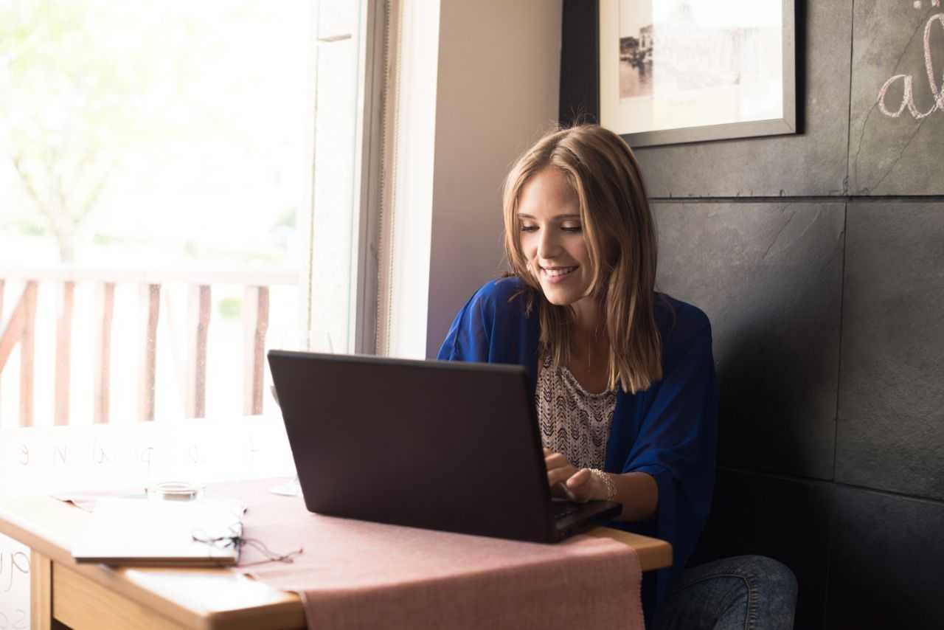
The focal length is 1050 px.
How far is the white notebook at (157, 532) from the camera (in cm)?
118.2
